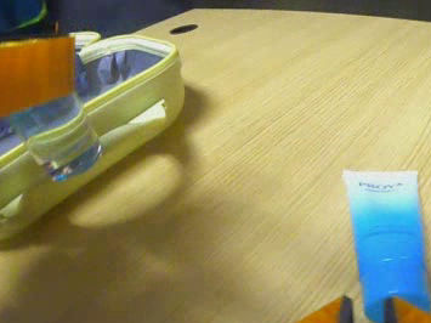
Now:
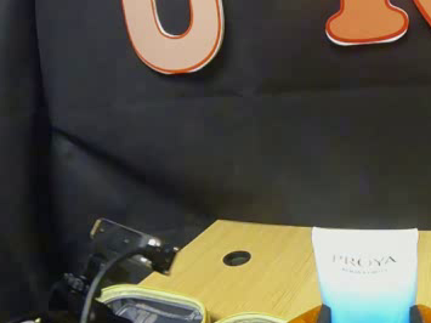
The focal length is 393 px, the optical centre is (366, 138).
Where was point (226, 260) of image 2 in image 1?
[173, 31]
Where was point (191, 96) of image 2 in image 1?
out of view
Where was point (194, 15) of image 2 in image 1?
out of view
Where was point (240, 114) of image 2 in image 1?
out of view
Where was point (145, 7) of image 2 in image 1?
out of view
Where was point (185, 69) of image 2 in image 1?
out of view
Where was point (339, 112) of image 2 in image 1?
out of view
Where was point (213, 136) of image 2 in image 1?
out of view
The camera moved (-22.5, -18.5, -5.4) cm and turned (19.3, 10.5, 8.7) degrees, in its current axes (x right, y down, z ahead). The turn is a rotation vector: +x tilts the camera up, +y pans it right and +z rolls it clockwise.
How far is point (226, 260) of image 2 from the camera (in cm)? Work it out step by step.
In image 1: (173, 31)
Lens distortion: too large to triangulate
Estimated depth ≈ 64.2 cm
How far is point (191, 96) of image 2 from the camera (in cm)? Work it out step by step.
In image 1: out of view, so can't triangulate
Estimated depth ≈ 63.4 cm
